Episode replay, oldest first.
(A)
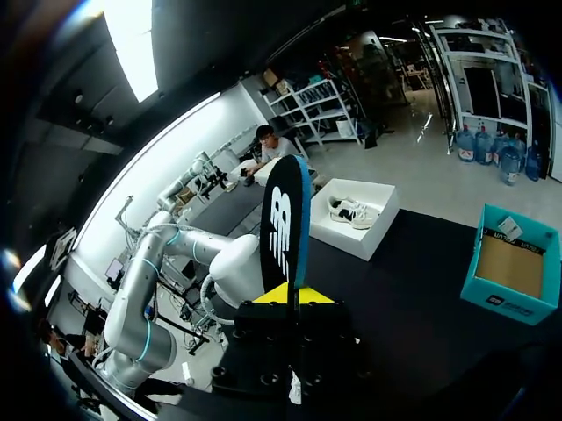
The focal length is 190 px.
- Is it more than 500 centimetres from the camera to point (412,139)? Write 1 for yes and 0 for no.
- 0
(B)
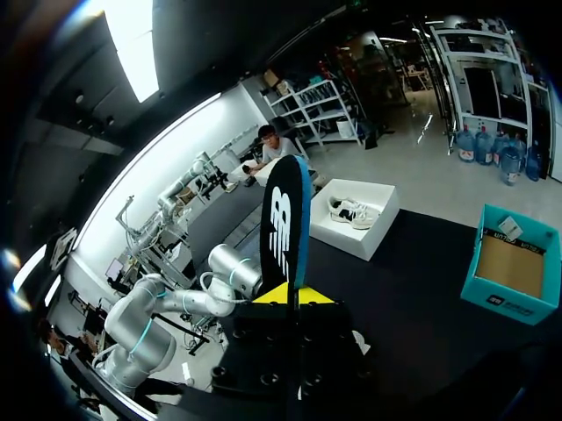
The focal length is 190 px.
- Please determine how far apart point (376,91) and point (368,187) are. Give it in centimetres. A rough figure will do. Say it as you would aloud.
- five hundred thirty-nine centimetres
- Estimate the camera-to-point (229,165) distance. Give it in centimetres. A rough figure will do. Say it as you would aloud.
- four hundred twelve centimetres
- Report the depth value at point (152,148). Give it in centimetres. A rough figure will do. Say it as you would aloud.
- three hundred twenty-one centimetres
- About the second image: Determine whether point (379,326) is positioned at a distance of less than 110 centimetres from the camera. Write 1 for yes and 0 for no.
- 1
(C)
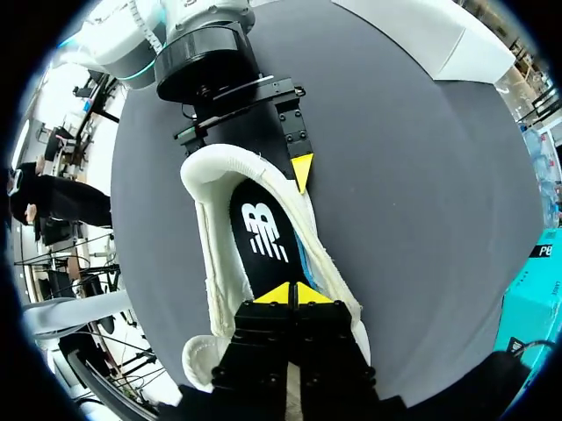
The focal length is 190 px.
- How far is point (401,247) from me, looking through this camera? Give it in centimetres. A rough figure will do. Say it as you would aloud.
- eighteen centimetres
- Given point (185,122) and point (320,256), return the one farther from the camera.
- point (185,122)
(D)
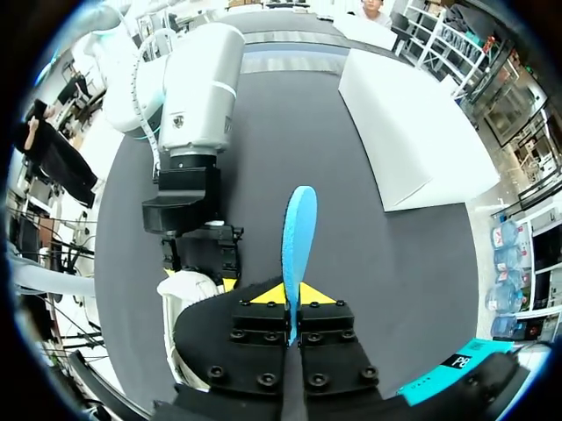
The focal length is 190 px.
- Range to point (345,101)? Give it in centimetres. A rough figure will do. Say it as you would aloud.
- forty centimetres
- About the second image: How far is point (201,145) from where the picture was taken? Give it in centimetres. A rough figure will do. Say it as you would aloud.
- three hundred eighty-nine centimetres
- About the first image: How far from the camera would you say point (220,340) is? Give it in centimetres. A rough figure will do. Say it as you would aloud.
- one hundred fifty-six centimetres
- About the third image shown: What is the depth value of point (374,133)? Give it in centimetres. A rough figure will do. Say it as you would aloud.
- nineteen centimetres
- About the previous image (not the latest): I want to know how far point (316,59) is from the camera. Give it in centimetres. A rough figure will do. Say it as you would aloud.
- twenty-one centimetres
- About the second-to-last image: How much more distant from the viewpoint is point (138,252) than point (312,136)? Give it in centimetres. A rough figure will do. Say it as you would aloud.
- three centimetres
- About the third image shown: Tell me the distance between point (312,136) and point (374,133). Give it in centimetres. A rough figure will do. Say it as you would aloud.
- eight centimetres
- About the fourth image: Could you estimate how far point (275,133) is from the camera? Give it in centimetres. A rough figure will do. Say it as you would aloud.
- thirty-six centimetres
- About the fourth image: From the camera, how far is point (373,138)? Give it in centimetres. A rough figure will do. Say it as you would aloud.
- thirty-one centimetres
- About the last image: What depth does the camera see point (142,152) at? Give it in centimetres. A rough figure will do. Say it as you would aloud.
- thirty-three centimetres
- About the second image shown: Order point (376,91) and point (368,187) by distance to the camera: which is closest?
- point (368,187)
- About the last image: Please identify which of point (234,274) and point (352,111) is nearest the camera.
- point (234,274)
